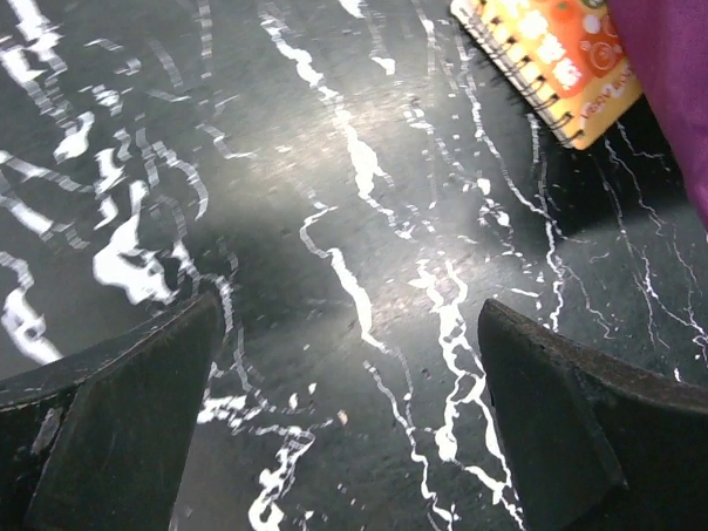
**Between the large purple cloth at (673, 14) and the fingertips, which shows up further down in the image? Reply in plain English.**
In the image, the fingertips appear further down.

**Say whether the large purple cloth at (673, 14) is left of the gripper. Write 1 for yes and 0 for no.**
0

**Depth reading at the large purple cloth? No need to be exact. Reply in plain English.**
I'd say 19 cm.

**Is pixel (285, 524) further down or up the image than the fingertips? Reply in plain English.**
Pixel (285, 524) is further down in the image.

